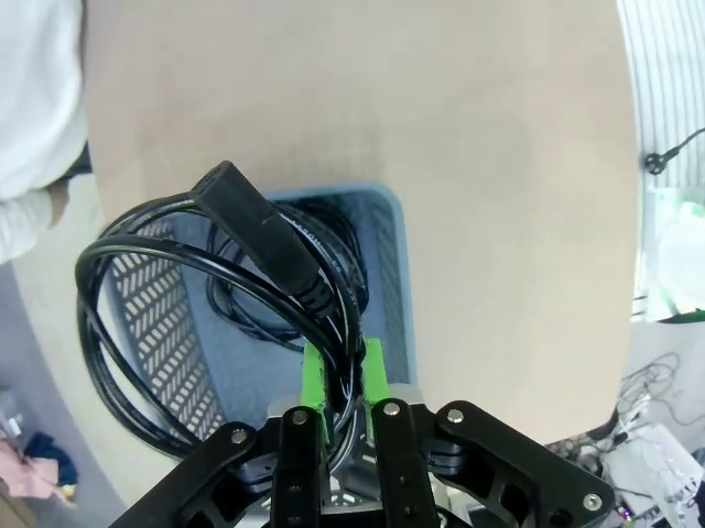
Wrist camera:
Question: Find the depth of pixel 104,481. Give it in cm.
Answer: 174.1 centimeters

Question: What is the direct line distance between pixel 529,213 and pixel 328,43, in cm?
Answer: 26.0 centimeters

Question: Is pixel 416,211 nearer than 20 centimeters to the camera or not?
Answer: No

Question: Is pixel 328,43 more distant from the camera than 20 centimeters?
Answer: Yes

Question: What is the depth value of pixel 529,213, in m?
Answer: 0.383 meters

